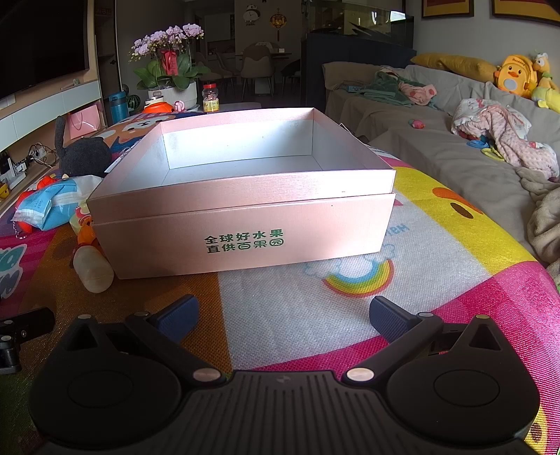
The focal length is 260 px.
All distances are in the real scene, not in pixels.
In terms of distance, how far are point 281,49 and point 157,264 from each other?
4230 mm

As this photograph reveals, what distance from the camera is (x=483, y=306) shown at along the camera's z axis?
131 millimetres

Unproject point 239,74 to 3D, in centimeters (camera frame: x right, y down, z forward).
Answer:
(-71.3, -262.4, 357.2)

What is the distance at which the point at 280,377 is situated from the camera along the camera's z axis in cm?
5.5

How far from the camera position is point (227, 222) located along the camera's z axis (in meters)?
0.138

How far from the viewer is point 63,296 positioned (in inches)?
5.81

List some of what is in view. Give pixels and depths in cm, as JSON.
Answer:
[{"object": "pink open box", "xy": [242, 212], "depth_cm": 13.6}, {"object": "flower pot", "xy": [172, 91], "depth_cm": 99.4}, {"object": "jar", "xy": [210, 100], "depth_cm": 111.9}, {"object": "sofa", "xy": [437, 146], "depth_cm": 67.8}]

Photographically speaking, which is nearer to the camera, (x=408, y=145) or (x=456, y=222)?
(x=456, y=222)

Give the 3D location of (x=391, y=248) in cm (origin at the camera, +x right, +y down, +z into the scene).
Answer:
(8.0, 0.8, 18.3)

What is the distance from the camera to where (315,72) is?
5.835 ft

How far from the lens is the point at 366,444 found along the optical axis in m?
0.034

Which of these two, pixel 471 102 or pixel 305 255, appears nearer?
pixel 305 255

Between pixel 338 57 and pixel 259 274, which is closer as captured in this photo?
pixel 259 274

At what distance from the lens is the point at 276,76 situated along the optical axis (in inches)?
142.36

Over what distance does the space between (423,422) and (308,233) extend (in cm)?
12.3

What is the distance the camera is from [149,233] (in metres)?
0.134

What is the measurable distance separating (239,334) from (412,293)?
0.109 meters

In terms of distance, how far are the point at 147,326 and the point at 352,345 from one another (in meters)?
0.103
